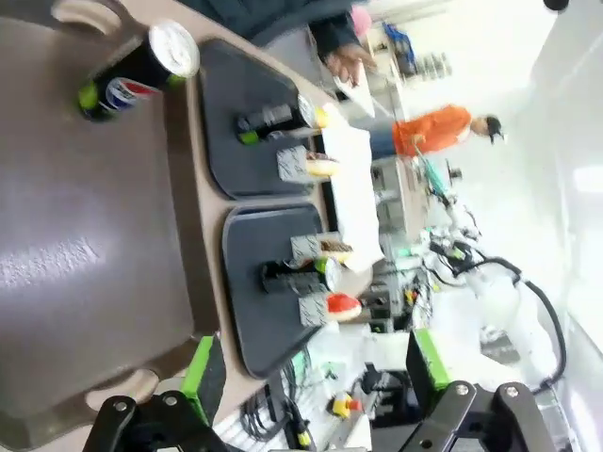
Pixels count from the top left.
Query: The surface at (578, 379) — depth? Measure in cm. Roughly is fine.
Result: About 300 cm
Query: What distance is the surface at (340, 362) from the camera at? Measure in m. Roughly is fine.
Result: About 1.04 m
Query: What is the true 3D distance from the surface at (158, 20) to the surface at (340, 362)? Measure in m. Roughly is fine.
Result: About 1.02 m
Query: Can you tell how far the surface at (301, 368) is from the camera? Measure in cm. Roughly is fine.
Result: About 87 cm
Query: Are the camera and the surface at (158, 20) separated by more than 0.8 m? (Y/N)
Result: N
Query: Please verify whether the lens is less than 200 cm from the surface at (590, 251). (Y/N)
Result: N
